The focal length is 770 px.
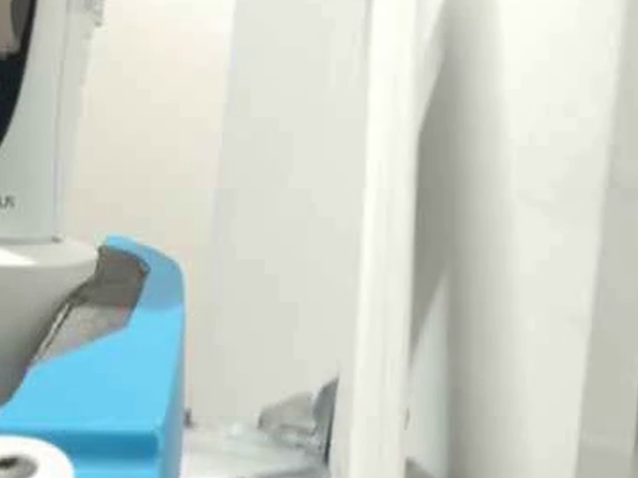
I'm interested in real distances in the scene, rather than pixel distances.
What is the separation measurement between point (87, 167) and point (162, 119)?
0.422ft

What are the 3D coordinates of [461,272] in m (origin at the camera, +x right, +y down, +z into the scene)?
(0.065, 0.015, 0.363)

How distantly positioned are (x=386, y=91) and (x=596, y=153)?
0.083 m

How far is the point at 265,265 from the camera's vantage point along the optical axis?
1.671 feet

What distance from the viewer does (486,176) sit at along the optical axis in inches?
13.85

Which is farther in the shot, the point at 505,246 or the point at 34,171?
the point at 505,246

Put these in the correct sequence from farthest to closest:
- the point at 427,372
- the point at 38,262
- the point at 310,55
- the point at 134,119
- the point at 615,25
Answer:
the point at 134,119, the point at 310,55, the point at 427,372, the point at 615,25, the point at 38,262

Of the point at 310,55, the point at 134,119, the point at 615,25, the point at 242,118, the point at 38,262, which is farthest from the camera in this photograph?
the point at 134,119

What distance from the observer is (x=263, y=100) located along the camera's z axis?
0.532 metres

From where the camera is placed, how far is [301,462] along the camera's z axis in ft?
1.122

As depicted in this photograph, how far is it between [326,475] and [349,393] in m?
0.045

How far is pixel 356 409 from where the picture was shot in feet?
0.974

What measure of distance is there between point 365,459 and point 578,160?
0.464 ft

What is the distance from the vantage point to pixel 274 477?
32.8 cm

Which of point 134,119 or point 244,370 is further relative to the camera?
point 134,119

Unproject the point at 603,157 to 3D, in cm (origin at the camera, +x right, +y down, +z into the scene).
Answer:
(10.7, -3.2, 30.4)

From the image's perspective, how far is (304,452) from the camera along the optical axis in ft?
1.159

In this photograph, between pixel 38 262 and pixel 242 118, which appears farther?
pixel 242 118

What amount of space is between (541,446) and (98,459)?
27.7 centimetres

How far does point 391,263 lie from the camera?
303 millimetres

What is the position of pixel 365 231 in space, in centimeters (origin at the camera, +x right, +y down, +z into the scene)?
(1.8, -0.3, 30.8)

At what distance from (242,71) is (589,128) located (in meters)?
0.314

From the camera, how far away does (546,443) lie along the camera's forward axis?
0.322 meters
